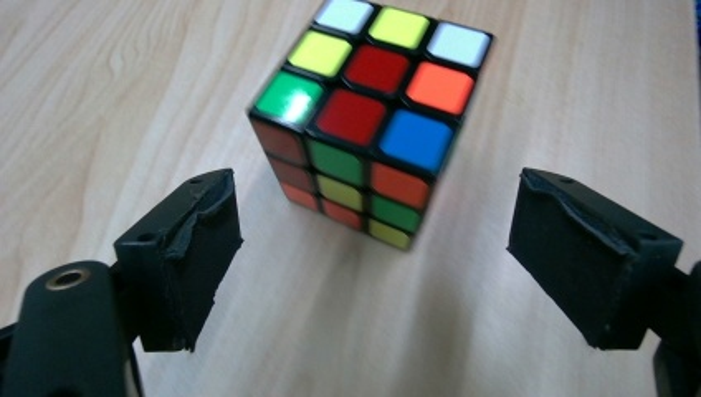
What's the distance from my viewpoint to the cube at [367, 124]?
About 93 mm

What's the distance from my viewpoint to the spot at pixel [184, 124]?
About 170 mm

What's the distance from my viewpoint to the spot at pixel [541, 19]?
About 190 mm

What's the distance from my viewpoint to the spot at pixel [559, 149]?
About 155 mm

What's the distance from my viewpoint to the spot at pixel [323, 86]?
About 99 mm

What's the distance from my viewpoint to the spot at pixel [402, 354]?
About 123 mm

